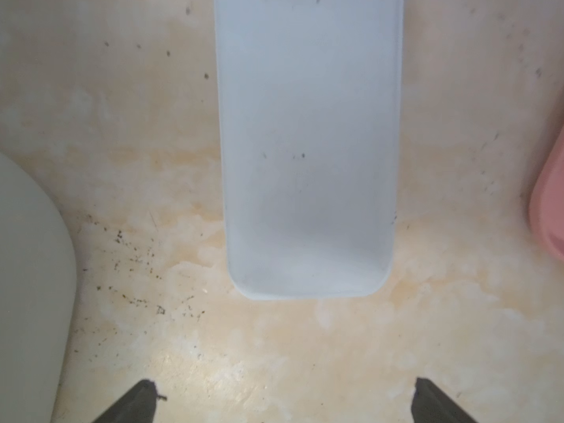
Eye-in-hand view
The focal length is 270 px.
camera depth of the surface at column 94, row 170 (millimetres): 156
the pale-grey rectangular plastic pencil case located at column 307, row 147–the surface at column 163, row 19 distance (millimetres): 107
